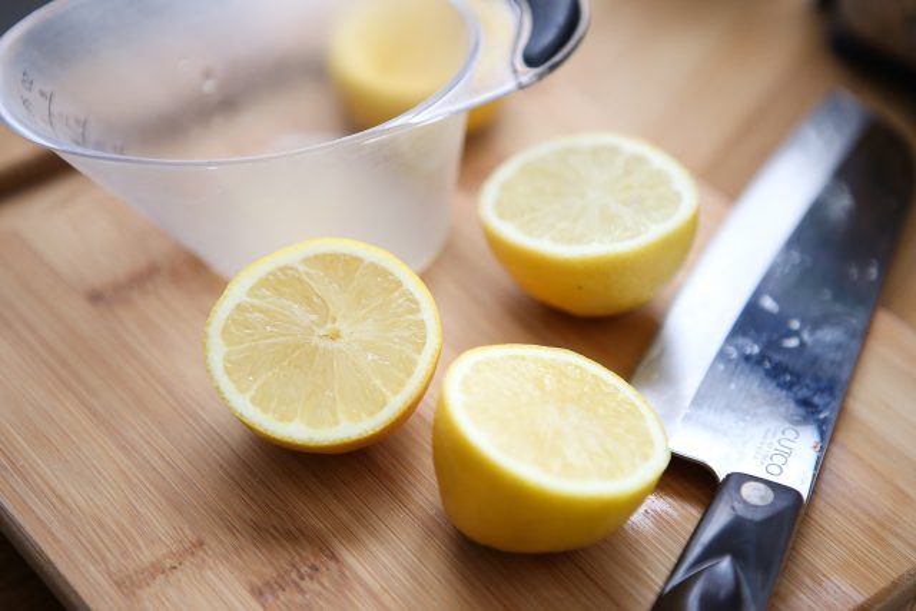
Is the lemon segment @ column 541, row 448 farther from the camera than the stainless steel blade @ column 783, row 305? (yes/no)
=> no
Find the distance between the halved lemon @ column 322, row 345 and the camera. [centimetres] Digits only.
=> 40.1
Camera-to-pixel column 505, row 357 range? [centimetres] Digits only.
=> 39.5
